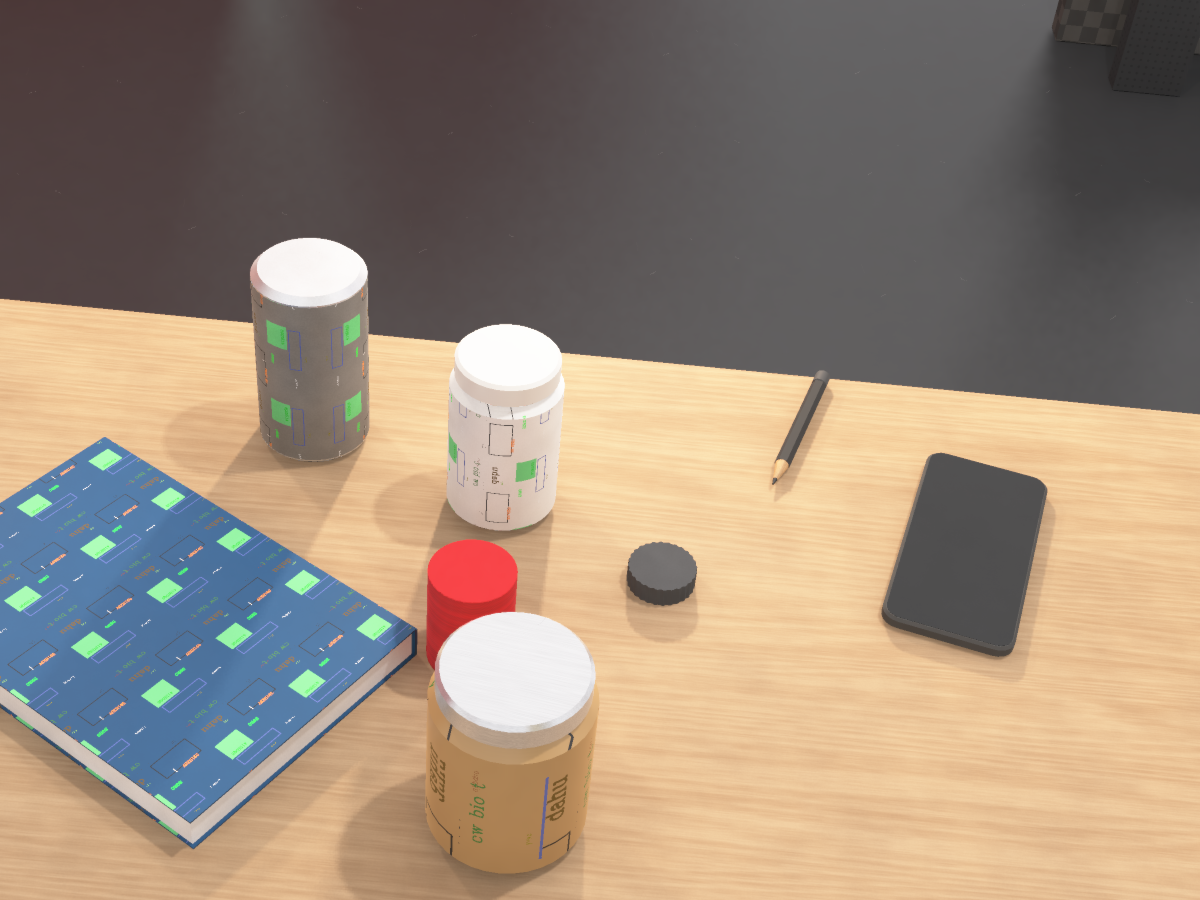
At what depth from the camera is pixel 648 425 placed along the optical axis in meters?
1.089

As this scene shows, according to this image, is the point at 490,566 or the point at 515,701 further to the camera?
the point at 490,566

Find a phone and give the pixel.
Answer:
[966, 555]

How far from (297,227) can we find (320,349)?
6.041 feet

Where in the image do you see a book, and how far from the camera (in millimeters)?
[174,639], 895 millimeters

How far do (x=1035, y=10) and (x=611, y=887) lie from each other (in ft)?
10.169

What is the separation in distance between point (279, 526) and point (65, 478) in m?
0.123

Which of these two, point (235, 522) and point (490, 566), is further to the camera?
point (235, 522)

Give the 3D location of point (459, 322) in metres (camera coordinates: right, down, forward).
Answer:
(-0.212, -0.192, 2.608)

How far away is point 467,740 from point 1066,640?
38.1cm

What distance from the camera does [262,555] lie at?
3.103 ft

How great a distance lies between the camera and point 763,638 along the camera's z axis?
95.6 centimetres

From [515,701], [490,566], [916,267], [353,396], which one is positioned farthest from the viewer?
[916,267]

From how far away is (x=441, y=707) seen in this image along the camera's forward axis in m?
0.775

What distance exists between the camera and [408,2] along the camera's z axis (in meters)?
3.386

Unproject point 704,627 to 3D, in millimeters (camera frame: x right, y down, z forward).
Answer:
(58, 98, 959)

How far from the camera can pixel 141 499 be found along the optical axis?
97.2 centimetres

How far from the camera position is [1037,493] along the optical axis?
1055mm

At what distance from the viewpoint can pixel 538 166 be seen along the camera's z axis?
2963mm
